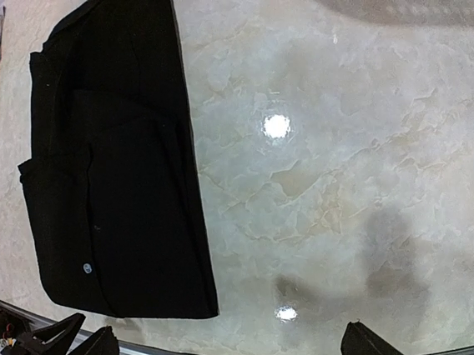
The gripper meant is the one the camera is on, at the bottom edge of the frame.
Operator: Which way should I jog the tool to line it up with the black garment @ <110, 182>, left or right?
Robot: Left
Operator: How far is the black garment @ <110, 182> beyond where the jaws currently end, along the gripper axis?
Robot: 8.0 in
